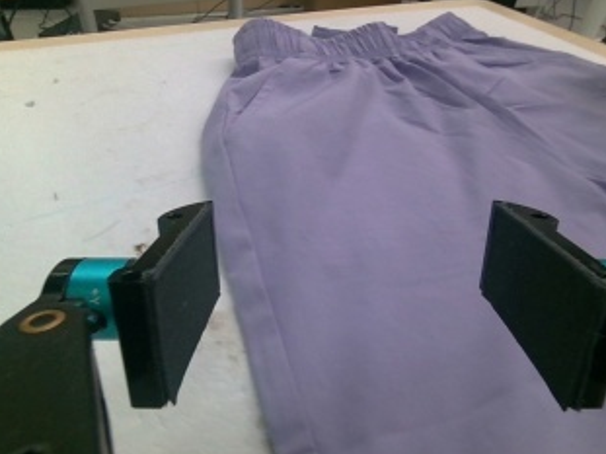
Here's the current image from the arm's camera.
Question: between the shorts located at (408,168) and the spot at (419,363) which is further from camera
Answer in a sentence.
Answer: Ranking the shorts located at (408,168) and the spot at (419,363) by depth, the farther comes out as the shorts located at (408,168).

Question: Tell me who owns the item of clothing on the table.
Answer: I can't tell who owns it from this photo.

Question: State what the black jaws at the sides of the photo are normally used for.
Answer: gripping and holding objects

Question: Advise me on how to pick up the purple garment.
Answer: Pinch a fold of the fabric gently and lift it slowly so it doesn't snag or stretch.

Question: does the spot at (322,69) sit closer to the lens than the spot at (71,160) does
Return a boolean.
Answer: False

